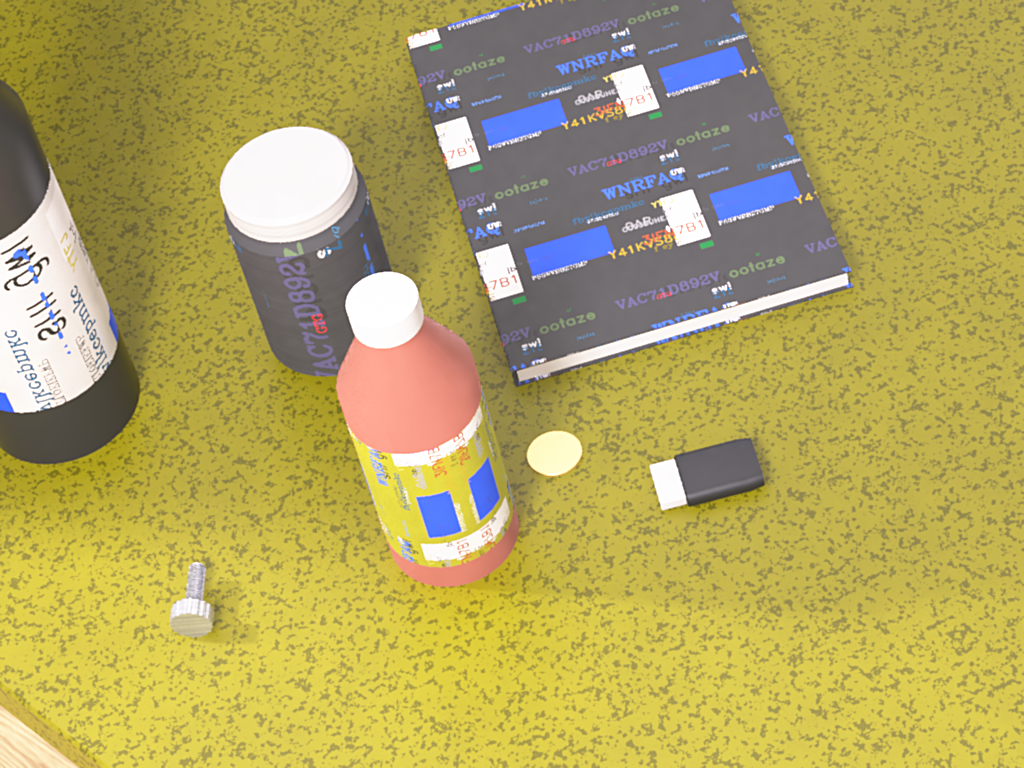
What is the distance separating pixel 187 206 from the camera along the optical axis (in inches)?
57.71

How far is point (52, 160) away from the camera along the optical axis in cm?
150.5

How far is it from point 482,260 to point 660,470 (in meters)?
0.159

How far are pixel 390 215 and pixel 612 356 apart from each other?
0.155m

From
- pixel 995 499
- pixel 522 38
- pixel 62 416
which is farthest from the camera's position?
pixel 522 38

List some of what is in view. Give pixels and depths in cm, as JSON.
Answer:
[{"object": "bolt", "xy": [193, 607], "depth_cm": 127.8}, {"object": "jar", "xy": [302, 241], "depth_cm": 130.2}]

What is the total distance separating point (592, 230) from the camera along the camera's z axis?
1391mm

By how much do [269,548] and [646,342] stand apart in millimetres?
202

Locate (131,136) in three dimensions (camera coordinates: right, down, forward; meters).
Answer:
(-0.199, -0.130, 1.506)

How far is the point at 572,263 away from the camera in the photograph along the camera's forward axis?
137.9 cm

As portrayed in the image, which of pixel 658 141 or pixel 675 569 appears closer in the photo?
pixel 675 569

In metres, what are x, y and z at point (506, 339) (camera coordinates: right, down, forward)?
(-0.003, -0.021, 1.356)

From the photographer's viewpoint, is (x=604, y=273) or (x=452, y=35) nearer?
(x=604, y=273)

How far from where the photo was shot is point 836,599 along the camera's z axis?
48.98 inches

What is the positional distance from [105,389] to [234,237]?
0.335ft

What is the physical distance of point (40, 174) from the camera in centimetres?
126.4

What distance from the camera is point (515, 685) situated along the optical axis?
1244 millimetres

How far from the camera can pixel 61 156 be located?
1505mm
